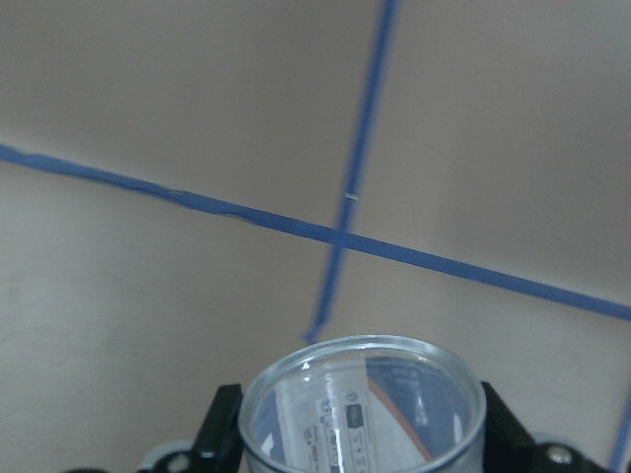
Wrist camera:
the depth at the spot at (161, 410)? Close to 29.7cm.
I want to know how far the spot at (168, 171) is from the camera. Maybe 28.2cm.
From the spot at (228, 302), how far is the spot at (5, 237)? Just about 14.1cm.
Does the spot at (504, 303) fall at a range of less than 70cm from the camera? Yes.
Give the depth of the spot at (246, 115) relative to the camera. I'd estimate 28.2cm.
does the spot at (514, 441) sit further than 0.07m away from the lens Yes.
